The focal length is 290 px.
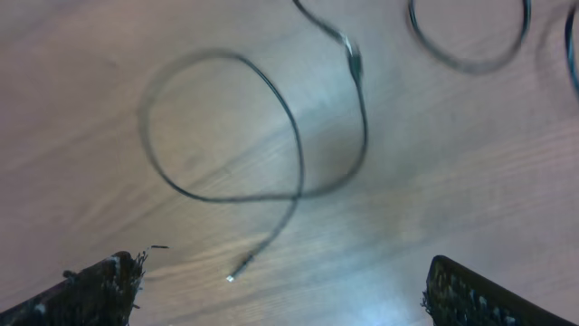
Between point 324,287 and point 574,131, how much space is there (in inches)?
12.87

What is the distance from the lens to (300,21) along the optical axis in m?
0.344

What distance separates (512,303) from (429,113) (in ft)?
0.988

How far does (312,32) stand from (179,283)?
370 millimetres

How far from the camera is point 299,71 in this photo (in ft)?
1.145

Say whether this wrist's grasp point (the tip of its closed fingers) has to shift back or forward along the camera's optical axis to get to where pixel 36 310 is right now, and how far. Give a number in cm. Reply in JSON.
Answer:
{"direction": "back", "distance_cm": 3.6}

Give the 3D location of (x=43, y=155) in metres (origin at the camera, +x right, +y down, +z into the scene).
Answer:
(-0.349, -0.009, 0.417)

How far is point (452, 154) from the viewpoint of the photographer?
331 millimetres

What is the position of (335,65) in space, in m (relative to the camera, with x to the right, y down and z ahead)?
(0.056, -0.112, 0.342)

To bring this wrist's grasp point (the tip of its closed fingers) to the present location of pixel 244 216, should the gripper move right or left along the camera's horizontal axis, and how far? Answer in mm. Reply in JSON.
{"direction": "left", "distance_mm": 54}

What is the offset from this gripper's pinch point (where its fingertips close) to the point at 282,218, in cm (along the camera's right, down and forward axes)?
(-0.5, 3.7, 27.5)

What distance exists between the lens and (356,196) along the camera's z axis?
35.2 centimetres

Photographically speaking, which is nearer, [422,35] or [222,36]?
[422,35]

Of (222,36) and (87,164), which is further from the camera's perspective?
(87,164)

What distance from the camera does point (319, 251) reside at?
14.41 inches

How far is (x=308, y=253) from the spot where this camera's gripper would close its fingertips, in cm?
28.6

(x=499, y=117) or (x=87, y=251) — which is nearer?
(x=499, y=117)

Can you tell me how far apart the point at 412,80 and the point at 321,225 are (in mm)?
200

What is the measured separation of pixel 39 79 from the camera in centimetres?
40.6

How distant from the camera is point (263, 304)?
0.385 meters

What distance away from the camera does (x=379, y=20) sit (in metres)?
0.330

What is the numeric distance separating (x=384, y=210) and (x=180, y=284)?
28.9cm

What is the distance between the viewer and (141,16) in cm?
37.4

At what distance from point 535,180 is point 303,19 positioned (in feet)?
1.039

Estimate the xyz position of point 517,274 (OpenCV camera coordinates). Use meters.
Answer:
(0.264, 0.130, 0.332)
